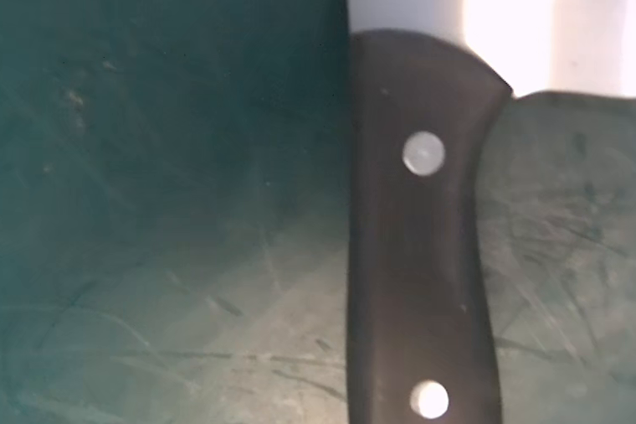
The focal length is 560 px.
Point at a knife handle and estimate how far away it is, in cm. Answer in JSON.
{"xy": [431, 96], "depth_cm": 10.4}
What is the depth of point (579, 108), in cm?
12.1
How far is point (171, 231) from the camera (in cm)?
12.9
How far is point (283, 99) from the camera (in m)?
0.12
